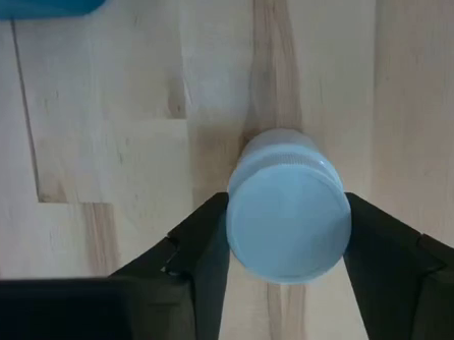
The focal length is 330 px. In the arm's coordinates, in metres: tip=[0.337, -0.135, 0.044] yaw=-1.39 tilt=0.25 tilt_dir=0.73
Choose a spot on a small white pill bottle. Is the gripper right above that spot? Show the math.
Small white pill bottle: at (287, 218)
Spot straight below the gripper: (291, 212)
Error right in the image ≈ -0.001 m
Error up in the image ≈ 0.003 m
Image right, in the arm's axes = (cos(yaw), sin(yaw)) = (cos(-1.39), sin(-1.39)) = (0.180, -0.984)
Image up, in the arm's axes = (-sin(yaw), cos(yaw)) = (0.984, 0.180)
Move = error right * image right + error up * image up = -0.001 * (0.180, -0.984) + 0.003 * (0.984, 0.180) = (0.003, 0.002) m
New position = tip + move = (0.337, -0.135) + (0.003, 0.002) = (0.340, -0.133) m
Distance to move = sqrt(0.003^2 + 0.002^2) = 0.004 m
Lined up (within 0.02 m)? 0.004 < 0.02, so yes
